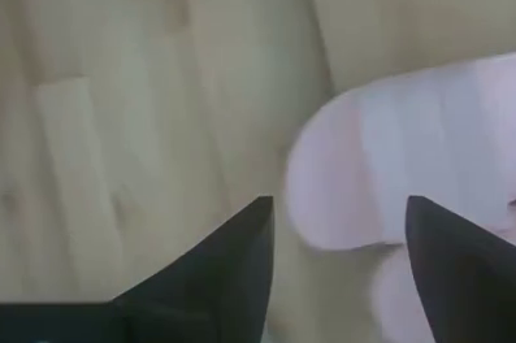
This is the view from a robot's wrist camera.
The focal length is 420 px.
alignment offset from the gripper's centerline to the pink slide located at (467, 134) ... Right: 7.5 centimetres; down: 2.1 centimetres.
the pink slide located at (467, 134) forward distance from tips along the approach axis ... 11.5 centimetres.
